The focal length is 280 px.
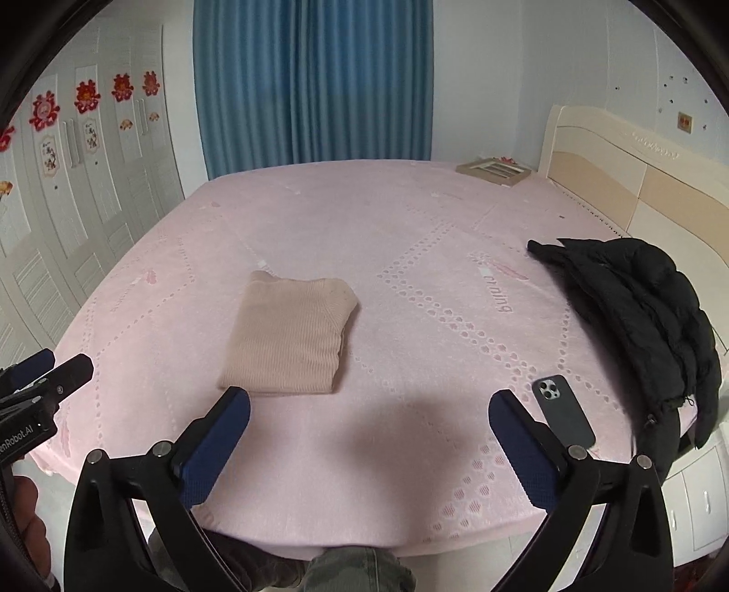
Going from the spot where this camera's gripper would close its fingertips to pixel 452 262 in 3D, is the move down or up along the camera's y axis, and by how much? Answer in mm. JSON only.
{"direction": "up", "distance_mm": 156}

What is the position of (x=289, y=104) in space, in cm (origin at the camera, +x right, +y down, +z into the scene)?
(-60.9, -156.7, 165.0)

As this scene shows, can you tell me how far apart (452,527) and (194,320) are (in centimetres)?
59.2

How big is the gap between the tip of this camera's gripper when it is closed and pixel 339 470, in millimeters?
240

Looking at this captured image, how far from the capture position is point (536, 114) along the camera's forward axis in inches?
57.40

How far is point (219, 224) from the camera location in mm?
882

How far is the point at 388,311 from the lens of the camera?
1.755 feet

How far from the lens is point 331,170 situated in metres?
1.335

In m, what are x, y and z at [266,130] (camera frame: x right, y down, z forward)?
(-0.804, -1.412, 1.773)

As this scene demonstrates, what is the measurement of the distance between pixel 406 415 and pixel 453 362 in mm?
125

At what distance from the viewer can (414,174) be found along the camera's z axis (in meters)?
1.268

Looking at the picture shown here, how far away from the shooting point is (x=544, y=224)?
87.9 centimetres

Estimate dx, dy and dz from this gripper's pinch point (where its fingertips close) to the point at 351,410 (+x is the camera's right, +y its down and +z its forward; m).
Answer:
(-0.025, 0.102, 0.241)

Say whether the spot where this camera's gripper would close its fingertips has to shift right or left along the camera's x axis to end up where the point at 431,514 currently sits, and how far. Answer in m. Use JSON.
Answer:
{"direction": "right", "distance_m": 0.072}

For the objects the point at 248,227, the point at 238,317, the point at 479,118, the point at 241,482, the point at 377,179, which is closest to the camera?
the point at 241,482

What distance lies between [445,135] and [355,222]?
1.696 metres

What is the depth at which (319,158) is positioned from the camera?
76.49 inches

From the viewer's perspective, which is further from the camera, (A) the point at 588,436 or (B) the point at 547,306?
(B) the point at 547,306

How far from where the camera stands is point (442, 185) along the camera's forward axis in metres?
1.129

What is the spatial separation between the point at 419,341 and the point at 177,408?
428 mm

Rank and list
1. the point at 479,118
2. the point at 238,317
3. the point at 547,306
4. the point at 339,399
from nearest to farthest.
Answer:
the point at 339,399
the point at 238,317
the point at 547,306
the point at 479,118

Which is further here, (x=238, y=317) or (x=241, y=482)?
(x=238, y=317)

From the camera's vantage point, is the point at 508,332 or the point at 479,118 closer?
the point at 508,332

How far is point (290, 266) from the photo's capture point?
65.2cm

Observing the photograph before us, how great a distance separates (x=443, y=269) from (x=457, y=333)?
0.204 meters

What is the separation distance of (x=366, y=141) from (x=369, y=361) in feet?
6.637

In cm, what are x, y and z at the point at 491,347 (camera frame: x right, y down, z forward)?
(21.6, 6.5, 46.3)
